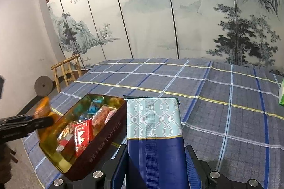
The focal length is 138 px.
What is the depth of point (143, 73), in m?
0.560
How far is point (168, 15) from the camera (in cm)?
90.5
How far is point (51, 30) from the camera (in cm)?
199.2
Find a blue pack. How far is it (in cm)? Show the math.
Location: (155, 158)
Edge pixels: (128, 159), (185, 160)
Apparent span = √((185 − 128)² + (160 − 159)²) = 57 px
Real span ≈ 4.6 cm
Distance from the camera = focal length × real span ÷ apparent span = 138 × 4.6 ÷ 57 = 11.1 cm
